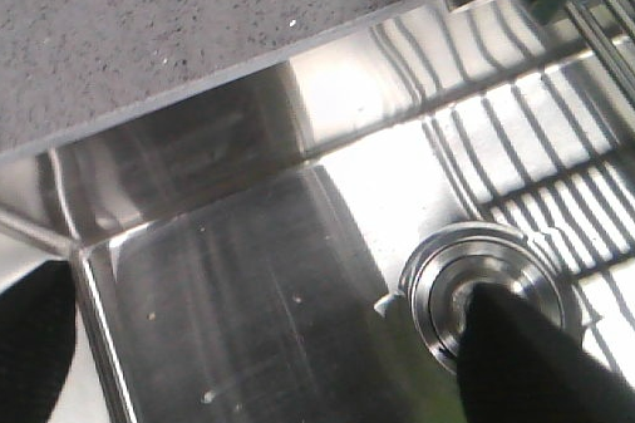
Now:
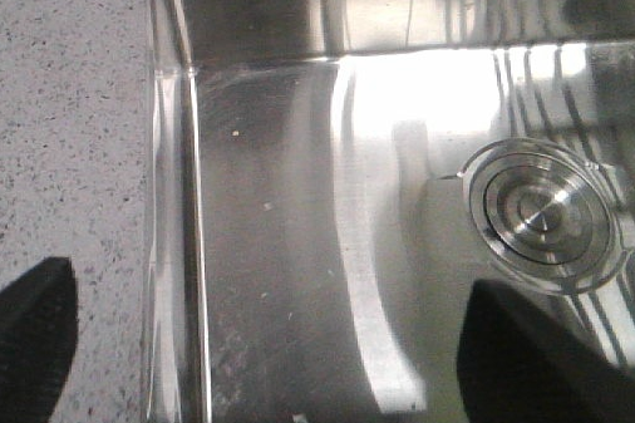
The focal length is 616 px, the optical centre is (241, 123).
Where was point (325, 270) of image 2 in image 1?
out of view
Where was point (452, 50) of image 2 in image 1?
[360, 137]
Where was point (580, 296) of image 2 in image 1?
hidden
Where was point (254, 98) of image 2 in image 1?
[161, 265]
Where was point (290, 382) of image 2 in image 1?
out of view
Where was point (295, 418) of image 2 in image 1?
out of view
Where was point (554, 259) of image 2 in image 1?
hidden
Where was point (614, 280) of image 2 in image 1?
hidden
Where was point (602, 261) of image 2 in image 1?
hidden
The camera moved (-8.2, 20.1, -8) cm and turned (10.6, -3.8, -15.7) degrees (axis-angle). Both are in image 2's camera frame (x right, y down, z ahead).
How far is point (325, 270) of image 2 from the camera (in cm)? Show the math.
Match in image 1: out of view, so can't triangulate
Depth ≈ 46.6 cm
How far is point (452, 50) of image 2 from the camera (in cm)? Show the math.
Match in image 1: (360, 137)
Lens distortion: small
Corrected for the turn = (360, 137) rotated by (-10.6, 3.8, 15.7) degrees = (382, 292)
Shift in y = 292 − 50 = 242 px
Pixels from centre = 292 − 123 = 169 px
Depth = (focal length × move down − pixels from centre × move ahead) ÷ shift = (616 × 20.1 − 169 × (-8)) ÷ 242 = (12381.6 − (-1352)) ÷ 242 = 13733.6 ÷ 242 = 56.8 cm
